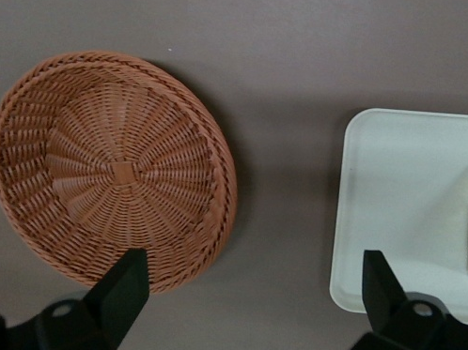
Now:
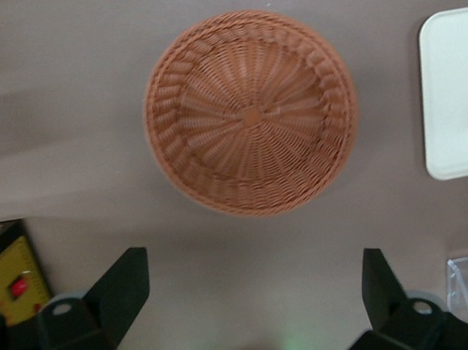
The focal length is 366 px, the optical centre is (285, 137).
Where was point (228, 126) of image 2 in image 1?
[100, 176]
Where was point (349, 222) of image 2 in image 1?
[226, 324]
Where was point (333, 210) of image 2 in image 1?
[209, 304]
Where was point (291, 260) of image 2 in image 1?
[153, 345]
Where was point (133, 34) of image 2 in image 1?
[16, 46]
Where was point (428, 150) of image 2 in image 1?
[336, 269]
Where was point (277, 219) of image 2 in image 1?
hidden
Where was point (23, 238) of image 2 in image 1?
out of view
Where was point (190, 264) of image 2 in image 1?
hidden
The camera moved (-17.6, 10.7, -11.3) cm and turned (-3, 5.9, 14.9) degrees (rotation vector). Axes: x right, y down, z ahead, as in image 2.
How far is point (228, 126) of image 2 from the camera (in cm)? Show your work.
Same point in image 1: (100, 176)
Lens distortion: small
Corrected for the turn = (100, 176) rotated by (3, -5.9, -14.9) degrees = (67, 212)
Shift in x = 67 - 228 = -161 px
Pixels from centre = 67 - 285 = -218 px
Depth = (focal length × move right - pixels from centre × move ahead) / shift = (366 × (-17.6) - (-218) × (-11.3)) / (-161) = (-6441.6 - 2463.4) / (-161) = -8905 / (-161) = 55.3 cm
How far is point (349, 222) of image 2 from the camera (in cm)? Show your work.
Same point in image 1: (226, 324)
Lens distortion: small
Corrected for the turn = (226, 324) rotated by (3, -5.9, -14.9) degrees = (237, 317)
Shift in x = 237 - 349 = -112 px
Pixels from centre = 237 - 285 = -48 px
Depth = (focal length × move right - pixels from centre × move ahead) / shift = (366 × (-17.6) - (-48) × (-11.3)) / (-112) = (-6441.6 - 542.4) / (-112) = -6984 / (-112) = 62.4 cm
